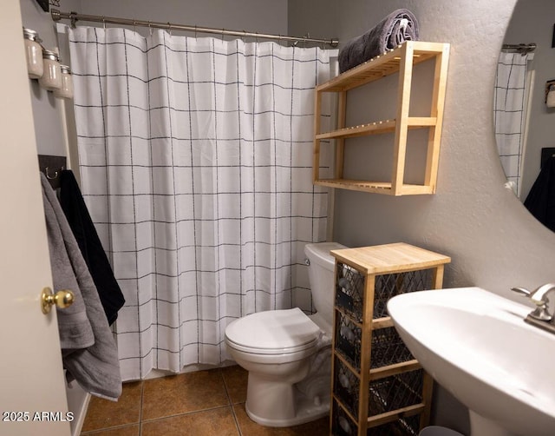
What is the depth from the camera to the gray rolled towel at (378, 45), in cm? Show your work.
Edge pixels: (338, 57), (417, 21)
Physical size across the line of sight ~ 32.9 cm
Size in pixels = sqrt((417 - 338)**2 + (57 - 21)**2) = 87 px
Focal length ~ 330 px
Depth = focal length * physical size / size in pixels = 330 * 32.9 / 87 = 124.8 cm
